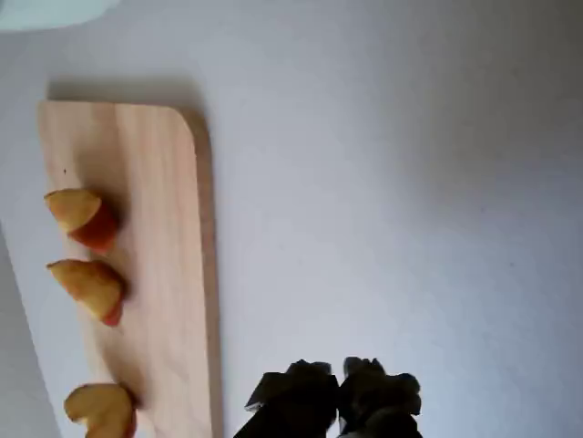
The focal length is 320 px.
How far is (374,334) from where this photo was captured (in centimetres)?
13.1

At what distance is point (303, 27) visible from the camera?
0.113 meters

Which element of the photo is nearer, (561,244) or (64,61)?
(561,244)

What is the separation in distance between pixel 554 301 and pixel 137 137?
0.189 m

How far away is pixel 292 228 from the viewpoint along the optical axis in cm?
13.9

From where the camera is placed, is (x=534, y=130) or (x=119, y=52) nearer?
(x=534, y=130)

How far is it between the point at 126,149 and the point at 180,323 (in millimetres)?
110

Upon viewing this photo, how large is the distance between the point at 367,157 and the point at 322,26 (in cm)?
4.7

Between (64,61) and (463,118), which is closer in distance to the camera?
(463,118)

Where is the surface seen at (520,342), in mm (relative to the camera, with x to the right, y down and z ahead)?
(84, 34, 104)

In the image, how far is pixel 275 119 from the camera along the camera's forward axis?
127 mm

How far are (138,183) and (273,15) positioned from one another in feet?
0.370

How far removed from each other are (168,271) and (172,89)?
10.1cm

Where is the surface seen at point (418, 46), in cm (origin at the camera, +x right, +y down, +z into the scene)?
(4.6, -5.8, 9.6)

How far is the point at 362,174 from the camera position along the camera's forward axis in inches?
4.52

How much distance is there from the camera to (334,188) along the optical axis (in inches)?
4.81

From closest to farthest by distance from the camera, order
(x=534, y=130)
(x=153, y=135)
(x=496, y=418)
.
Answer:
(x=534, y=130), (x=496, y=418), (x=153, y=135)

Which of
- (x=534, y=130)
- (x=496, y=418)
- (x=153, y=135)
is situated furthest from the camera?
(x=153, y=135)

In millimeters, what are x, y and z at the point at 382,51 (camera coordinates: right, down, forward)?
(37, -60, 102)

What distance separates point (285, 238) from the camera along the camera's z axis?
0.468 feet

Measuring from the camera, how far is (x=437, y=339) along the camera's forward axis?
0.385 ft

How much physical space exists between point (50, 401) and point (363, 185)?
55.9cm

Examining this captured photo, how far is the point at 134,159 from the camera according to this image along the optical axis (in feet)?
0.585
